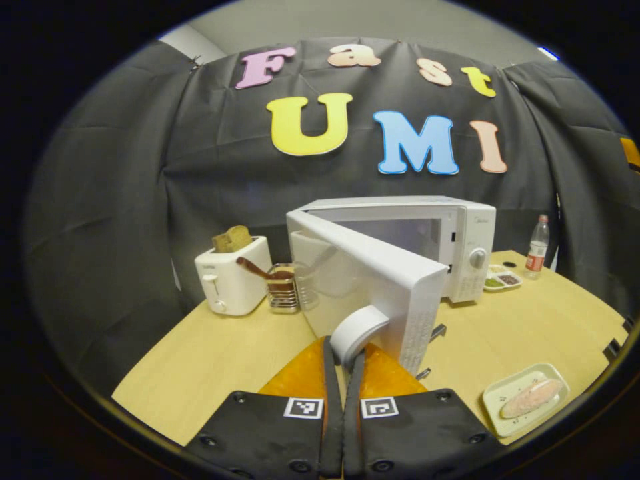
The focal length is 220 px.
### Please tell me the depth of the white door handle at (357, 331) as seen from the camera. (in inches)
4.6

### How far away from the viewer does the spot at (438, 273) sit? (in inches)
4.1

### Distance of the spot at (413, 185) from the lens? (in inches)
30.4

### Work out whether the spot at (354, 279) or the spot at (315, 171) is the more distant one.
spot at (315, 171)

